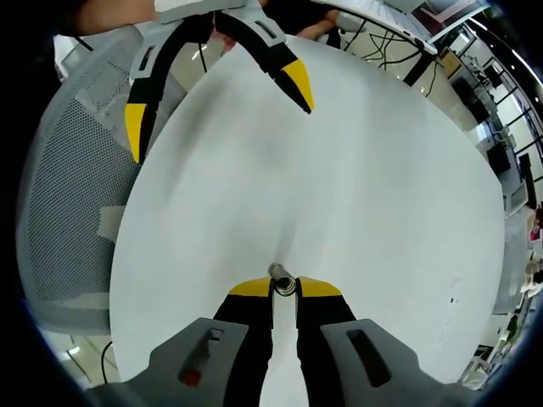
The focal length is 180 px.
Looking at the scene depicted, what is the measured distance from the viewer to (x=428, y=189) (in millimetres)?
230

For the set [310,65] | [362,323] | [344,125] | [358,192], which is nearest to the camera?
[362,323]

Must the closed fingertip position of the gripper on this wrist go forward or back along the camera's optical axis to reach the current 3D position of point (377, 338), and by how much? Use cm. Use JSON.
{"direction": "back", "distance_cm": 8.4}

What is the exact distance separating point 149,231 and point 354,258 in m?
0.247

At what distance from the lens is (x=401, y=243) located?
0.662ft

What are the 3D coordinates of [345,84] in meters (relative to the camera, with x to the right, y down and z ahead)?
(0.122, -0.212, 0.264)

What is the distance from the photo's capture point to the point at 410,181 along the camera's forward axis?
22.7 centimetres

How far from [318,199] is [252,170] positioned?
0.083m

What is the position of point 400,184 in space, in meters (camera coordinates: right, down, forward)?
(0.181, -0.023, 0.223)

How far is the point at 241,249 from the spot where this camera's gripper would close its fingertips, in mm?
72

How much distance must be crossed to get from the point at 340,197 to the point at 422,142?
0.783 feet

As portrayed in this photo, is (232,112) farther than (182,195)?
Yes

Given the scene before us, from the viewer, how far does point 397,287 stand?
18.7 cm

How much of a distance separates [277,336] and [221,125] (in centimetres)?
27.0

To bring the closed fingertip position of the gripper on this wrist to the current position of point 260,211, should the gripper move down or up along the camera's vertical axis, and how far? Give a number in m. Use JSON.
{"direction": "up", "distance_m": 0.049}

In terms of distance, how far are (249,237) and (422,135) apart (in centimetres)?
37.1

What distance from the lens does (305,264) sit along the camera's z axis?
0.185 metres

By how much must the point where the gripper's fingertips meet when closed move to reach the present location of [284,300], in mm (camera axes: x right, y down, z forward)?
(2, 47, 47)

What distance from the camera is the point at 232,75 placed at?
0.243 m

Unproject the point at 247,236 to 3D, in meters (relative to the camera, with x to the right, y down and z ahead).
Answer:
(-0.034, 0.038, 0.186)

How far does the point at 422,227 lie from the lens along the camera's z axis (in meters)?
0.212

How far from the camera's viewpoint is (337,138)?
0.228 metres

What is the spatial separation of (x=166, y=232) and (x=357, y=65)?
0.471 m

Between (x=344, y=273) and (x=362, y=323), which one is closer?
(x=362, y=323)

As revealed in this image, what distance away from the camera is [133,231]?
17.0cm

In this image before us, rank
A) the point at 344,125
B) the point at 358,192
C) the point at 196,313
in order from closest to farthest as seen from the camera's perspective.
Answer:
the point at 196,313
the point at 358,192
the point at 344,125
